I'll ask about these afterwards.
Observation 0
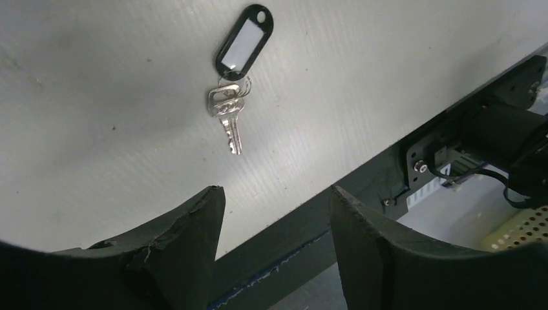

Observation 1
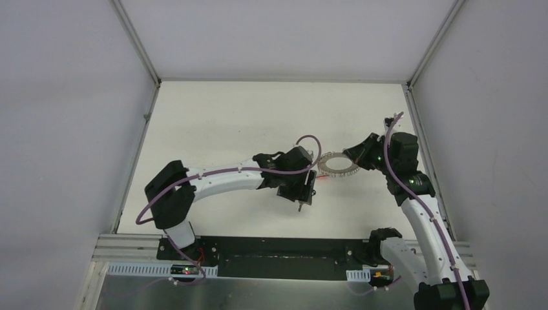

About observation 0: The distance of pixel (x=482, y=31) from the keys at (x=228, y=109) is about 224 millimetres.
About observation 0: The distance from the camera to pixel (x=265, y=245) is 264 millimetres.
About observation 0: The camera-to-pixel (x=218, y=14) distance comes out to 146 millimetres.
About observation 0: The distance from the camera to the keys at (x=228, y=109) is 174 millimetres.
